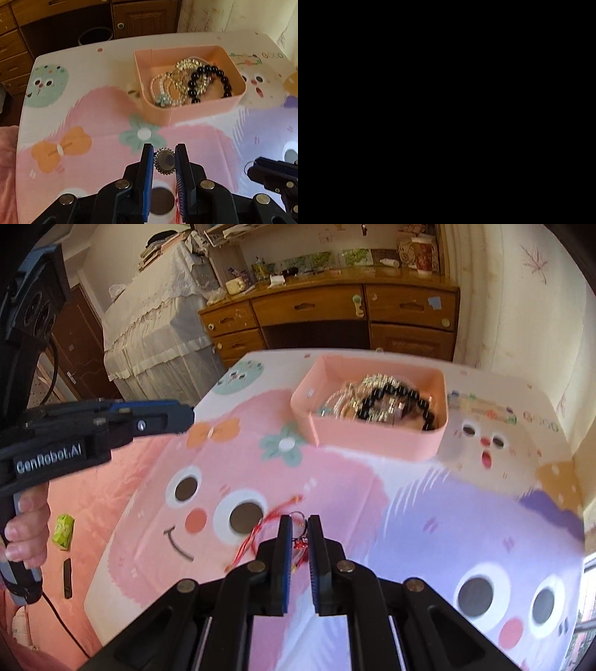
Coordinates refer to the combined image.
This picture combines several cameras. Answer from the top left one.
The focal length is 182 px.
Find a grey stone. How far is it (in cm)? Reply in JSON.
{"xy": [165, 161], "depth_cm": 12.3}
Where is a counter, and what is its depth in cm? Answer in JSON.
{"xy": [91, 110], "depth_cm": 29.3}
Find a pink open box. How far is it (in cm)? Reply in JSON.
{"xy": [236, 98], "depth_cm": 27.1}
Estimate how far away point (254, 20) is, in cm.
44.8
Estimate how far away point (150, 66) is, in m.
0.34
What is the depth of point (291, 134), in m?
0.29
